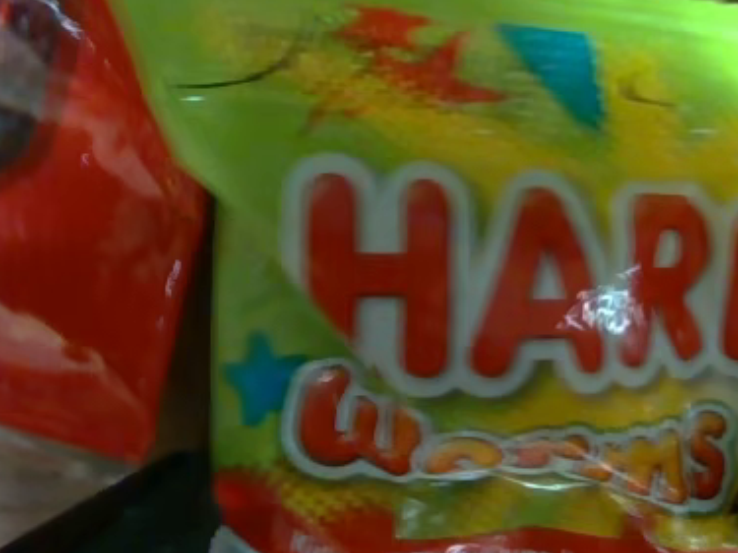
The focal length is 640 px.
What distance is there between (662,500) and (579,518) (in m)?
0.01

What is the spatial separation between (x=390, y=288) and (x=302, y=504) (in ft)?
0.10

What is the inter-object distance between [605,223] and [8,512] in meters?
0.10

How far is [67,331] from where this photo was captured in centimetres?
8.6

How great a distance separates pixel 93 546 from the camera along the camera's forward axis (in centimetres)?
7.4

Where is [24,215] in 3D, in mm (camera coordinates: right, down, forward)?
(-39, -7, 80)

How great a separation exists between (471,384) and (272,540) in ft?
0.11

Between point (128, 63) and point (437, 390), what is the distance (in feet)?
0.18

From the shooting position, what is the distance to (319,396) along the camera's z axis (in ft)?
0.27

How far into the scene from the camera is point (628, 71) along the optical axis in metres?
0.08

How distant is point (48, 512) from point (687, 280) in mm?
99

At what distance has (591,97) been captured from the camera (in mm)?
77

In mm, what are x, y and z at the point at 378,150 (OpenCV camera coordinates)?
(1, -15, 78)

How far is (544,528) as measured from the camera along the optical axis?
0.08m

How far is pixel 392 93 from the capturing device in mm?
78

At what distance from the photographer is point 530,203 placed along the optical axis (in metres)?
0.08

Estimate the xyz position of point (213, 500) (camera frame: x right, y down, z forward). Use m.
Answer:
(-0.021, 0.031, 0.095)

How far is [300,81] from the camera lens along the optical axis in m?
0.08
